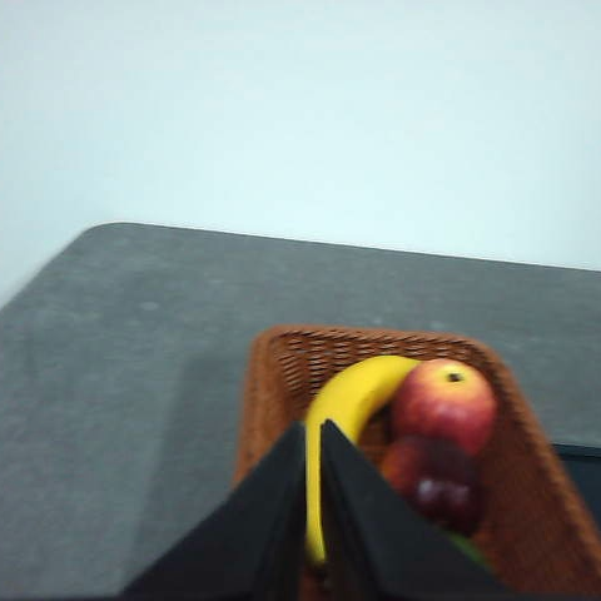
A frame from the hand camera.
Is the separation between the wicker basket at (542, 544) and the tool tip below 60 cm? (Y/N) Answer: Y
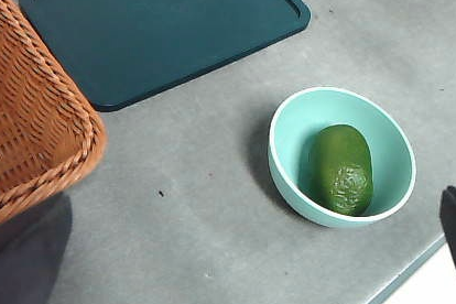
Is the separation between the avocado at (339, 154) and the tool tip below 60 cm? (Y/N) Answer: Y
